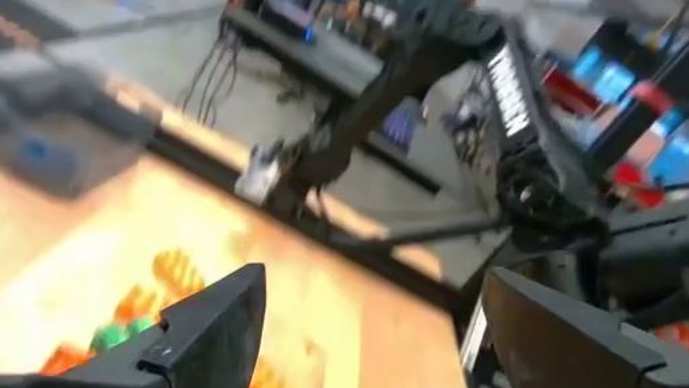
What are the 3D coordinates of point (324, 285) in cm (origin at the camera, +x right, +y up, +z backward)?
(-3.1, -14.0, -65.7)

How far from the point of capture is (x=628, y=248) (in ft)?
0.917

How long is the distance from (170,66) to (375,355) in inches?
123.92

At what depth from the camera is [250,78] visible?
3.878 m

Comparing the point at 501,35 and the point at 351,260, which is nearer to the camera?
the point at 501,35

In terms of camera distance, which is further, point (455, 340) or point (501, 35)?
point (455, 340)

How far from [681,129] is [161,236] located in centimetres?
523.1

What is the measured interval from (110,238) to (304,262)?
279 millimetres

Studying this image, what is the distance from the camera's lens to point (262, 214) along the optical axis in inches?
28.21

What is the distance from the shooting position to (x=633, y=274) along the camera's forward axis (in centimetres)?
26.9

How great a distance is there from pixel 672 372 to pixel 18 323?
1.522 feet

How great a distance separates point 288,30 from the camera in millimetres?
1174

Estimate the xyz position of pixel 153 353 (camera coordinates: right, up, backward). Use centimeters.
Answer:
(-2.8, -2.3, -6.2)

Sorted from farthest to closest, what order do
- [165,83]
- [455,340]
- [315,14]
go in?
[165,83] > [315,14] > [455,340]

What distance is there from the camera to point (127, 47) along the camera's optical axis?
119.88 inches

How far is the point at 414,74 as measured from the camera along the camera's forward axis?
0.511 m

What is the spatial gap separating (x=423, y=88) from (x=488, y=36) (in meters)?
0.118

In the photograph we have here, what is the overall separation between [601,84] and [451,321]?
5.483m

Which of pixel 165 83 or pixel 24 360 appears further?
pixel 165 83

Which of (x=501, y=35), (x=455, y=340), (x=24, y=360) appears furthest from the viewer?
(x=455, y=340)

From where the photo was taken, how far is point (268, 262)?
24.63 inches

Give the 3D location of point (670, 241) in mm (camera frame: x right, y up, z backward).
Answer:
(197, -29, -261)

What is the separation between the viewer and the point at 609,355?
0.063m
